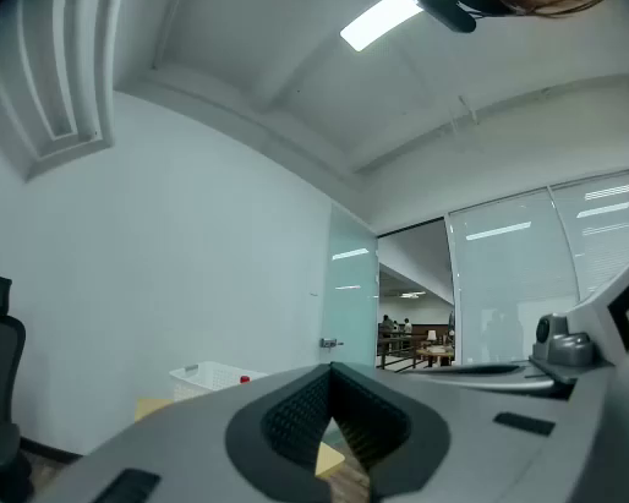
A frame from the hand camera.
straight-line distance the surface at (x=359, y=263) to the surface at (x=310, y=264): 0.62 m
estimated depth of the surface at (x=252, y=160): 1.47 m
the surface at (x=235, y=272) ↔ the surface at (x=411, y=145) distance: 2.69 m
